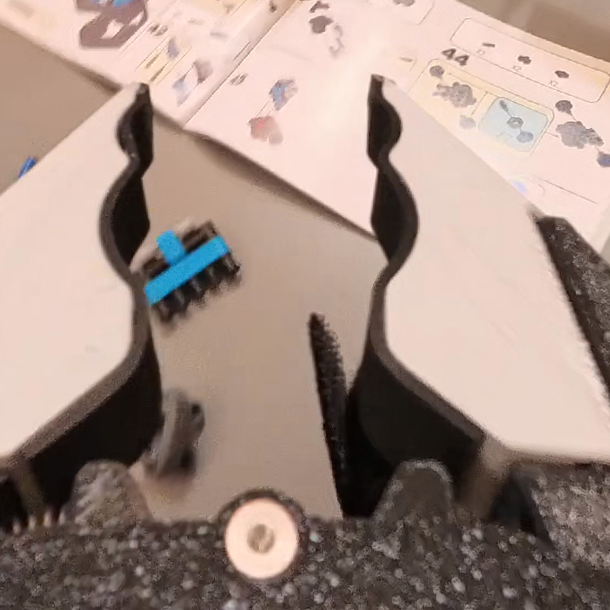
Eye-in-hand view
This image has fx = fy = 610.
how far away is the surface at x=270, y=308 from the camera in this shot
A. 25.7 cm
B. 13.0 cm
A
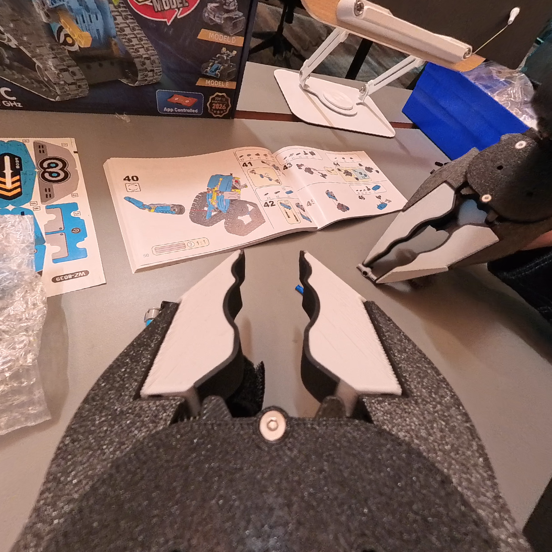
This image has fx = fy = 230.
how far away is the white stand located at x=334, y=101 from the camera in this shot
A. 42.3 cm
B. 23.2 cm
A
